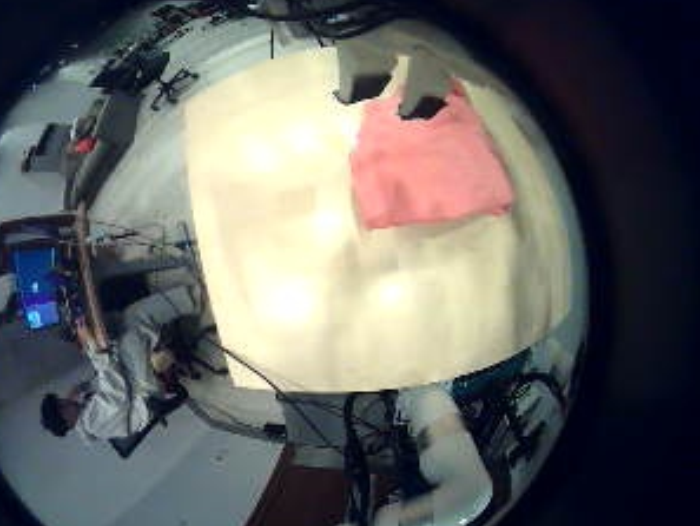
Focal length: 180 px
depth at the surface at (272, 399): 1.011 metres
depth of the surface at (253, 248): 0.273 metres
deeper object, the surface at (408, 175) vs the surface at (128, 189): the surface at (128, 189)
